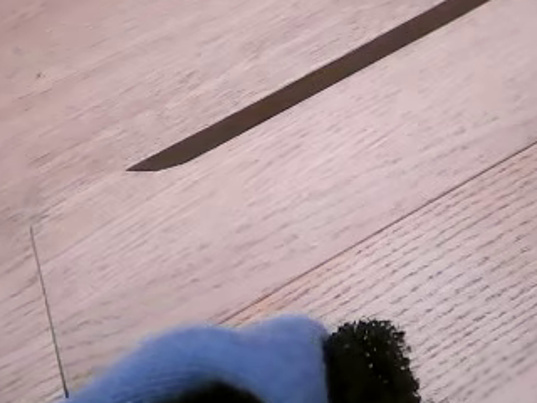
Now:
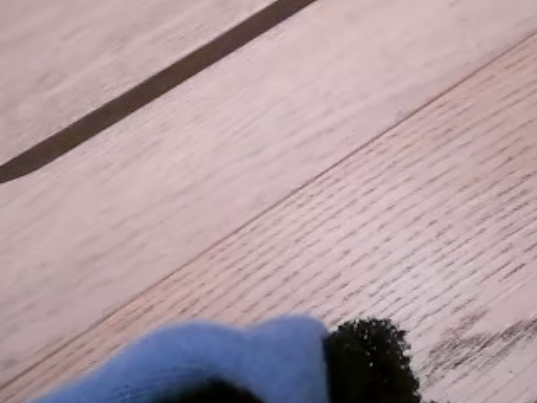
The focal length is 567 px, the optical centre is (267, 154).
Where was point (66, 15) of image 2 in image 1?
[203, 22]
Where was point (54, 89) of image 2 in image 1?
[198, 90]
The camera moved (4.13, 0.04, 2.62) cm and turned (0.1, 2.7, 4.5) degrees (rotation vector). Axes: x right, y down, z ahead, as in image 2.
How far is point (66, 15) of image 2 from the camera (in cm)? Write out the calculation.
Same point in image 1: (203, 22)
Lens distortion: small
Without the rotation = (203, 22) rotated by (-0.1, -2.7, -4.5) degrees = (166, 29)
Parallax in x = 166 − 66 = 100 px
Pixels from centre = 166 − 267 = -101 px
Depth = (focal length × move right − pixels from centre × move ahead) ÷ parallax = (567 × 4.13 − (-101) × 2.62) ÷ 100 = (2341.71 − (-264.62)) ÷ 100 = 2606.33 ÷ 100 = 26.1 cm
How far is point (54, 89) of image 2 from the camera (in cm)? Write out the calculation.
Same point in image 1: (198, 90)
Lens distortion: small
Without the rotation = (198, 90) rotated by (-0.1, -2.7, -4.5) degrees = (166, 97)
Parallax in x = 166 − 54 = 112 px
Pixels from centre = 166 − 267 = -101 px
Depth = (focal length × move right − pixels from centre × move ahead) ÷ parallax = (567 × 4.13 − (-101) × 2.62) ÷ 112 = (2341.71 − (-264.62)) ÷ 112 = 2606.33 ÷ 112 = 23.3 cm
